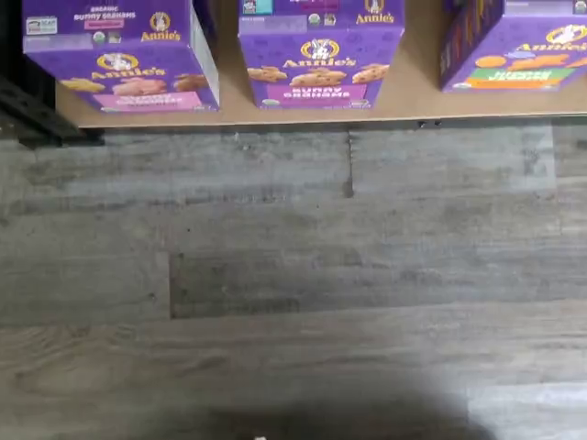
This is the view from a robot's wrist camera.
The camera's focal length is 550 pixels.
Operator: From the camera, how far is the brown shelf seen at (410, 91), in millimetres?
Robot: The brown shelf seen at (410, 91) sits about 659 mm away.
